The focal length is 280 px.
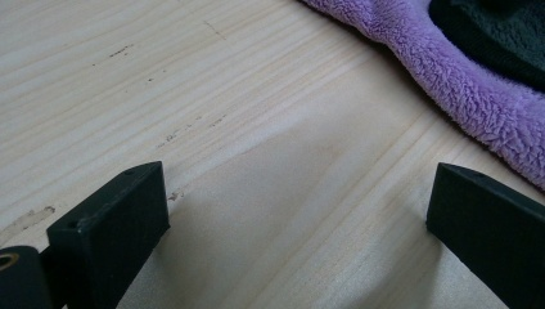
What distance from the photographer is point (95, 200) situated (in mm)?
65

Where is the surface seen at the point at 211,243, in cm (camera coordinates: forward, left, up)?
(9.5, 2.1, -3.0)

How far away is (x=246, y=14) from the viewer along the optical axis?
149 mm

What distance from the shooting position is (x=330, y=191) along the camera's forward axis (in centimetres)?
10.3

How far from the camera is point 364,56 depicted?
13.5 centimetres

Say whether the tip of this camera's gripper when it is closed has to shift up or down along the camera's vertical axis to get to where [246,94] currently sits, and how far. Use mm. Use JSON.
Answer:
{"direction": "up", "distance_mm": 34}

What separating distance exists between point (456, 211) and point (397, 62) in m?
0.085

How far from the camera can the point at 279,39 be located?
0.140 metres

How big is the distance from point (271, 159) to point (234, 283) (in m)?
0.046

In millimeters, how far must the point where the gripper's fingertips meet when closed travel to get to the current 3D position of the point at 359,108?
40

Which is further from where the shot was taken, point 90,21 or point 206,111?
point 90,21

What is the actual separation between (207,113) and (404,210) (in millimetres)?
86

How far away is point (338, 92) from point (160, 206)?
0.287 ft

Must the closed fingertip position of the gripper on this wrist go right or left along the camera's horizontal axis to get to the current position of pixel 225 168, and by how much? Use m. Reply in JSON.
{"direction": "left", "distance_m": 0.028}

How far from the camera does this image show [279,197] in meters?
0.102

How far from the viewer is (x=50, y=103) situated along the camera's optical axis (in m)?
0.122

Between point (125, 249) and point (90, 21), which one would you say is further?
point (90, 21)

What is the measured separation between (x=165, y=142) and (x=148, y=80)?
36 millimetres

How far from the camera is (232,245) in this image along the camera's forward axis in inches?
3.72

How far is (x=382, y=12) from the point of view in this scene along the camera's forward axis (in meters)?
0.129

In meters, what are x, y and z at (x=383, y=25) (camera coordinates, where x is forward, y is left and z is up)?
(0.127, -0.051, 0.059)

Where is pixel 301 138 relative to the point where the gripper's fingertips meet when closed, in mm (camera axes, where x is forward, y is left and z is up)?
(0, -2, 14)

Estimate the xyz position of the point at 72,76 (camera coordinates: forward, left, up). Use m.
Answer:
(0.129, 0.093, 0.036)

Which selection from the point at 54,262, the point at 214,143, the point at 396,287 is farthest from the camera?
the point at 214,143

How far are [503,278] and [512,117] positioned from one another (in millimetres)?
68

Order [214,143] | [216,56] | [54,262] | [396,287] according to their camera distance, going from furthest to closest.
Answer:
[216,56], [214,143], [396,287], [54,262]
